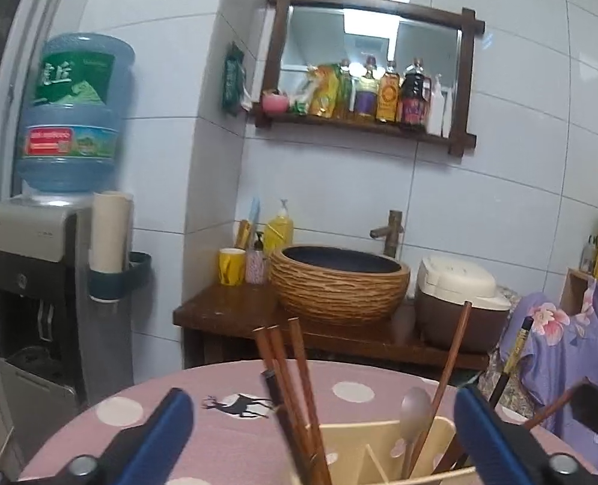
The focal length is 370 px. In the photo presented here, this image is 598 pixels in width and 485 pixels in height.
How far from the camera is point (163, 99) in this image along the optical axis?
0.87 metres

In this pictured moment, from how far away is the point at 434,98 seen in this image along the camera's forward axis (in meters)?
1.07

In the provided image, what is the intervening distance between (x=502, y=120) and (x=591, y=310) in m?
0.72

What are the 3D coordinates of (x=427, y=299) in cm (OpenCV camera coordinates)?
(29.5, 12.8, 80.3)

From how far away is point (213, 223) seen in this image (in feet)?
3.57

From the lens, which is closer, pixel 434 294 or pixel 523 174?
pixel 434 294

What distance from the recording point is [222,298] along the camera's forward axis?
39.53 inches

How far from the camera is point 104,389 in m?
0.82

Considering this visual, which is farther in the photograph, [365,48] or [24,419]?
[365,48]

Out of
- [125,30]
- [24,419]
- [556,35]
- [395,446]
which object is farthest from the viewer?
[556,35]

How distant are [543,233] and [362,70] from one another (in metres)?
0.87

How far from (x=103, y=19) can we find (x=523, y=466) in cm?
127.5

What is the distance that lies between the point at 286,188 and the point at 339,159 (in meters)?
0.20

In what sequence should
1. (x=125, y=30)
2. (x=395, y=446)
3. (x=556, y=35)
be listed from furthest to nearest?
(x=556, y=35), (x=125, y=30), (x=395, y=446)

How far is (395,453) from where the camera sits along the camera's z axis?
0.26 metres

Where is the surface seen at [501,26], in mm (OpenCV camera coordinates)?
(732, -852, 1064)

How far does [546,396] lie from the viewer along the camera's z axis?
0.68 meters

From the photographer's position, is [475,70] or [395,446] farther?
[475,70]

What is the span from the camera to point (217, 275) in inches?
45.81

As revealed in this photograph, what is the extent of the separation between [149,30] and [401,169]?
90.9 centimetres

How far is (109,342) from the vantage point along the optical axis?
0.84 meters

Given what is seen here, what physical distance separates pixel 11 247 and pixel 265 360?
0.77 meters

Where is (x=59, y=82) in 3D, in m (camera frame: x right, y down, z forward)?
(-0.533, -0.374, 0.640)
